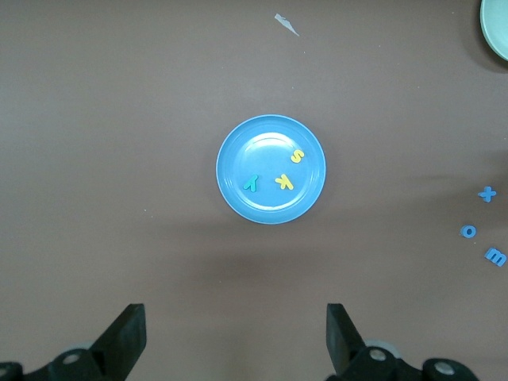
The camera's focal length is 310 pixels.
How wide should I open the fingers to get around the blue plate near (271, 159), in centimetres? 19.6cm.
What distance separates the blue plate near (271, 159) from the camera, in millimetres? 568mm.
